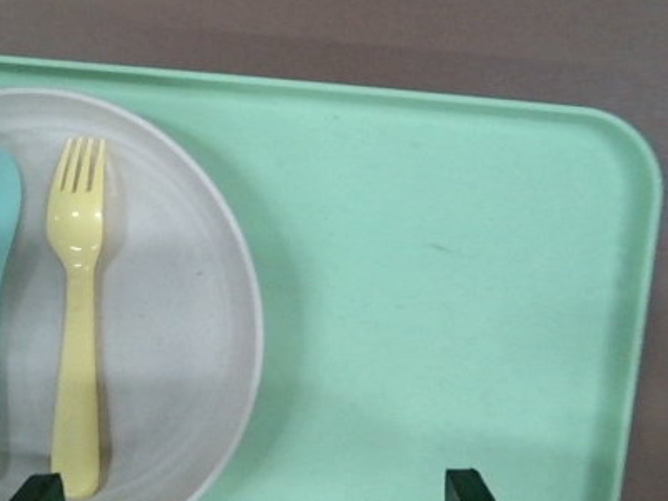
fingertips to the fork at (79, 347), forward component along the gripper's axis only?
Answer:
118 mm.
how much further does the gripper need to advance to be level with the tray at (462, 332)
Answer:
About 110 mm, forward only.
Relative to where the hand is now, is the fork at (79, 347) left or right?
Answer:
Pretty sure it's left.
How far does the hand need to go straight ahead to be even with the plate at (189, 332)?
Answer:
118 mm ahead.
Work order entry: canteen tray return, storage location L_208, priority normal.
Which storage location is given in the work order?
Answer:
L_208
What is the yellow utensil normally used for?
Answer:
It is used for picking up and eating food.
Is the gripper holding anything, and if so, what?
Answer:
Nothing that can be seen
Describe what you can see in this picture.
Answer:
A light green tray with rounded corners sits on a brownish surface. On its left side is a pale grey round plate with a yellow fork on it, and part of a light blue object shows at the left edge. Two dark gripper tips are visible at the bottom of the picture.
